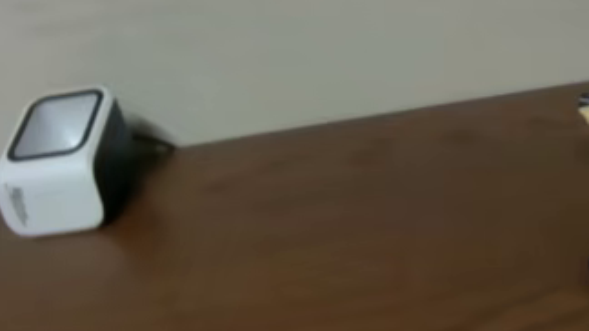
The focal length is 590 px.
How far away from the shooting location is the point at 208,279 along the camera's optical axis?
1.390ft

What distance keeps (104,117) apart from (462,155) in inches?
12.19

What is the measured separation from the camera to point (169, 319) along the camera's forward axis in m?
0.394

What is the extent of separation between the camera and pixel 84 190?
500 millimetres

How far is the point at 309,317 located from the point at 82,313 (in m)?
0.165

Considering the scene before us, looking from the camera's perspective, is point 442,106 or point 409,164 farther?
point 442,106

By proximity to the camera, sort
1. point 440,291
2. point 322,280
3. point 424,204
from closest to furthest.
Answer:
point 440,291 → point 322,280 → point 424,204

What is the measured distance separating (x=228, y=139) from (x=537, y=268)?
0.370 metres

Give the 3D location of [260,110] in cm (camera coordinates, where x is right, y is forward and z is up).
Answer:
(-3.1, 61.5, 5.5)

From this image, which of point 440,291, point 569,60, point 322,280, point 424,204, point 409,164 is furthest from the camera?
point 569,60

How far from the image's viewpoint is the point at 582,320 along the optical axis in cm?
30.5

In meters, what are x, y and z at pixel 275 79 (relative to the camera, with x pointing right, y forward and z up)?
(-0.016, 0.600, 0.085)

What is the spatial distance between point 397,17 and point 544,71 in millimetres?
163

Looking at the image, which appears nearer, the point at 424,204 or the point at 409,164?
the point at 424,204

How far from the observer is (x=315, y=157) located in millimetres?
558

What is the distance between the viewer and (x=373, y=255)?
405 millimetres

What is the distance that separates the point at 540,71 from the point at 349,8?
20.5cm

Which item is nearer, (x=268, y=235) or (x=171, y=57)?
(x=268, y=235)

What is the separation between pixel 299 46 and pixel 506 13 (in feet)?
0.666

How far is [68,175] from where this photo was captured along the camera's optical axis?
49.3 centimetres

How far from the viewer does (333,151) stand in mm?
561

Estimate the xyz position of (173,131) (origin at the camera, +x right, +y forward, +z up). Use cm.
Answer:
(-12.1, 63.3, 3.3)

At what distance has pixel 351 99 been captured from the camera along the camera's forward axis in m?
0.604
